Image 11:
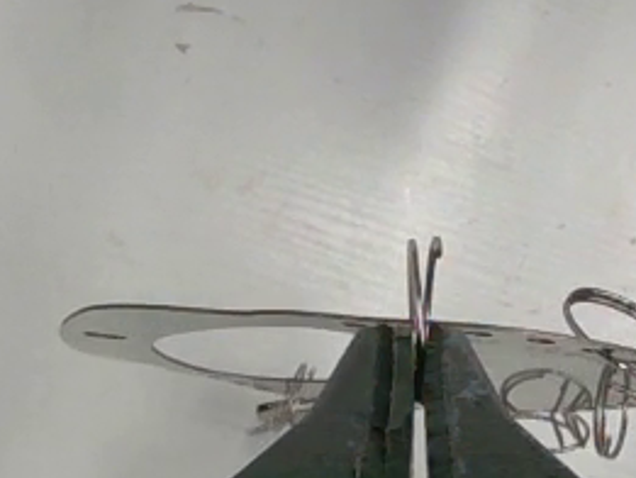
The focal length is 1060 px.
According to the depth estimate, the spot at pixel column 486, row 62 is 41.5 centimeters from the camera.
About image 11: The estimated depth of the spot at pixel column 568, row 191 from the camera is 41.0 centimeters.
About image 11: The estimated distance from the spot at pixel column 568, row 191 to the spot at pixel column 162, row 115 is 16.0 centimeters.
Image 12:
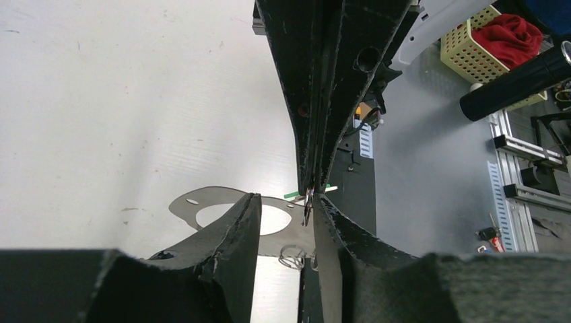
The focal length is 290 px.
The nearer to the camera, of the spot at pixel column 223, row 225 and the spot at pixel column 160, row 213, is the spot at pixel column 223, row 225.
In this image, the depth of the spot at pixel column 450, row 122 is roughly 66.6 centimeters.
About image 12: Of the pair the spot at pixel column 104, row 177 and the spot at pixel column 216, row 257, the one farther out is the spot at pixel column 104, row 177.
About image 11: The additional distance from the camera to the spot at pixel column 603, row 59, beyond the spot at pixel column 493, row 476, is 32.5 centimeters.
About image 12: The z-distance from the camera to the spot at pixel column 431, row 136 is 62.2 centimeters.
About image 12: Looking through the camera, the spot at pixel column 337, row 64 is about 11.0 centimeters away.
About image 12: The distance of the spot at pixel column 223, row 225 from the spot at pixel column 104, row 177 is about 32.0 centimeters.
